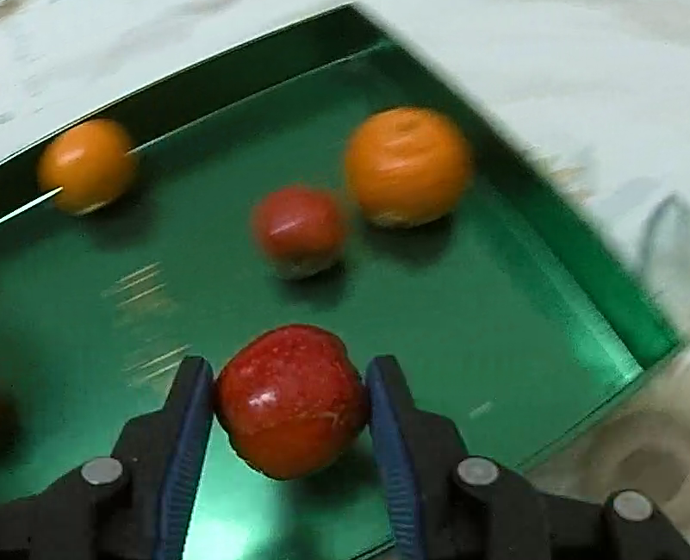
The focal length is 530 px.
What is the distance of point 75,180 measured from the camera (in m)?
0.204

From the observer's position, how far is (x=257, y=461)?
0.111 metres

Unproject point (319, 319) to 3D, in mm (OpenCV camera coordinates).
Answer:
(-9, 14, 191)

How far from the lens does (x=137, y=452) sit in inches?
3.29

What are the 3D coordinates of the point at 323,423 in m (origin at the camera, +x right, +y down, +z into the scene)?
(-0.004, 0.030, 0.107)

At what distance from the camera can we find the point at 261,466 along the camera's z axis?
0.111m

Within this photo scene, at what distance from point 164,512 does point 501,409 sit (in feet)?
0.408

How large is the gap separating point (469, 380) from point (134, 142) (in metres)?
0.191

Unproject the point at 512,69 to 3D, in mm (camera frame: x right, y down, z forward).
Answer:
(86, -102, 240)

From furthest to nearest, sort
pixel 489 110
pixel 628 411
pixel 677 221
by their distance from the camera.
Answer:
1. pixel 489 110
2. pixel 677 221
3. pixel 628 411

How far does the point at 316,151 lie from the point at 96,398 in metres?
0.141

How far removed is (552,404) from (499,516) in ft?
0.350

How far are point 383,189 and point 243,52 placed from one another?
112 millimetres

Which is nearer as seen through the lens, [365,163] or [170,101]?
[365,163]

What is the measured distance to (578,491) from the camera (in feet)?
0.490

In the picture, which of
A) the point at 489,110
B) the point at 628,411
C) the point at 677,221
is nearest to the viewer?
the point at 628,411

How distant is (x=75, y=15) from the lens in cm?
30.9

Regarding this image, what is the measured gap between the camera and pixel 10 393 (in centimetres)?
18.3

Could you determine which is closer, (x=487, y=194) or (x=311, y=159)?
(x=487, y=194)

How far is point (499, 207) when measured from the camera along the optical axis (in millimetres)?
207

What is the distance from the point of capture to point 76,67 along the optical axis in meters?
0.277

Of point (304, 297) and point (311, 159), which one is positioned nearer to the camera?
point (304, 297)

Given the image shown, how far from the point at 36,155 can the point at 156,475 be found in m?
0.206
